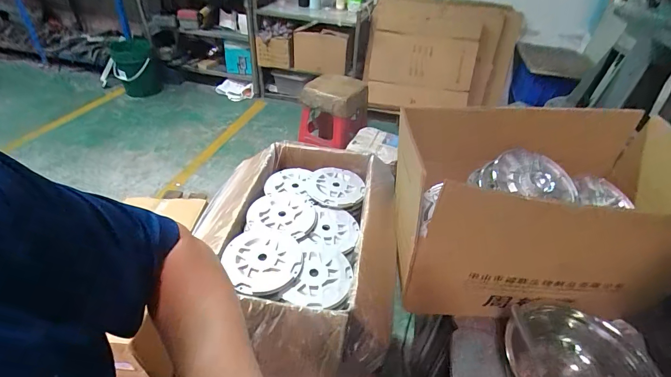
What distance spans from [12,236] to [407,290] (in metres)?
0.590

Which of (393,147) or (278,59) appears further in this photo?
(278,59)

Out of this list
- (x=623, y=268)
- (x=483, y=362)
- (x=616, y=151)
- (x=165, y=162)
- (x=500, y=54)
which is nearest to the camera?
(x=623, y=268)

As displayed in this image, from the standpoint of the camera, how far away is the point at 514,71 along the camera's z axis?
2.340 m

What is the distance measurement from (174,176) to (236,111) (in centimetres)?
83.4

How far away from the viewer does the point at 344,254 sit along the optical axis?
0.667 m

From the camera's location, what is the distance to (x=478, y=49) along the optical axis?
2.007 metres

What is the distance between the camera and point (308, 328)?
52.1 cm

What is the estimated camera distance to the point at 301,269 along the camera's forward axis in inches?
24.11

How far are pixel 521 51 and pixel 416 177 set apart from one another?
204.3cm

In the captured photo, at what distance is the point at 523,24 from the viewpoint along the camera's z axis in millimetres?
2257

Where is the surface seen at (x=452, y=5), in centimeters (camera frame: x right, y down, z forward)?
(68.8, -108.1, 205.8)

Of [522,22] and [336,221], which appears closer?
[336,221]

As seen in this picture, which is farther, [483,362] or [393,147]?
[393,147]

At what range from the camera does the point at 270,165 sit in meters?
0.854

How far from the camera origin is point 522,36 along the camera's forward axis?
235.0cm

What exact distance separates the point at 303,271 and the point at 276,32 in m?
2.230

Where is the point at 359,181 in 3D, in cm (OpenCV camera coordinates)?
(5.7, -1.6, 83.2)

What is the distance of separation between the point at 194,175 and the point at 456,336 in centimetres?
173.2

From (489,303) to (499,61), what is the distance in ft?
7.383

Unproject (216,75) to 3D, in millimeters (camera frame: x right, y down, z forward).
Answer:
(-921, -871, 2690)

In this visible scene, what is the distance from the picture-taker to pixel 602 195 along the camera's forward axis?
22.62 inches

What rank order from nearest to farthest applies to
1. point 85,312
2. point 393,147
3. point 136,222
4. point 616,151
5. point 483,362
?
1. point 85,312
2. point 136,222
3. point 483,362
4. point 616,151
5. point 393,147
